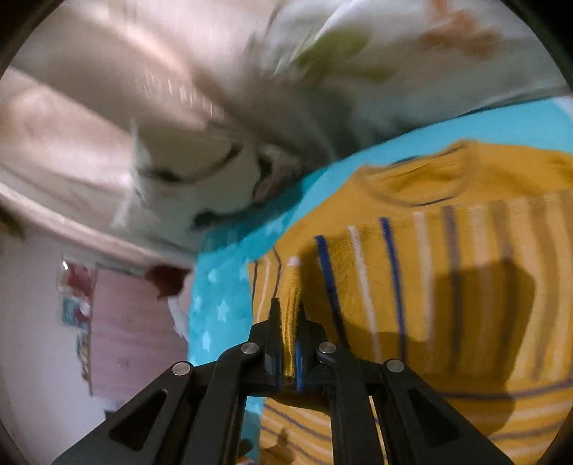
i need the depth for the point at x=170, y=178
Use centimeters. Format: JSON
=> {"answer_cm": 24.9}
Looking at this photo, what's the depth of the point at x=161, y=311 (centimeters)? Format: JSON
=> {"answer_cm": 145.4}
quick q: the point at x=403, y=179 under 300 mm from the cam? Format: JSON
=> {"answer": true}
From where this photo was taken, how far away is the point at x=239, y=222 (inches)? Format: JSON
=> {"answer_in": 16.9}
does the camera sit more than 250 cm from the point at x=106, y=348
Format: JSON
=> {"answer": false}
